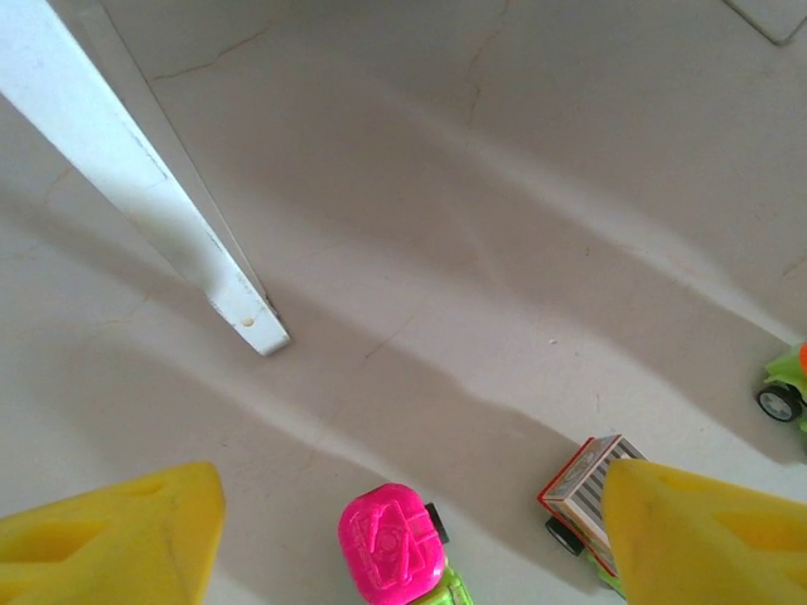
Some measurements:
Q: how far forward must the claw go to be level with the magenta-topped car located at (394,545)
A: 19 millimetres.
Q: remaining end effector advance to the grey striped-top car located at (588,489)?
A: 28 millimetres.
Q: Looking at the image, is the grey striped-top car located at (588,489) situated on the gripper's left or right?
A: Right.
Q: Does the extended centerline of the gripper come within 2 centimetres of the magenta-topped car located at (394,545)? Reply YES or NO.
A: NO.
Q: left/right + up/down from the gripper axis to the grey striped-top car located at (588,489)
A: 47 millimetres to the right, 31 millimetres down.
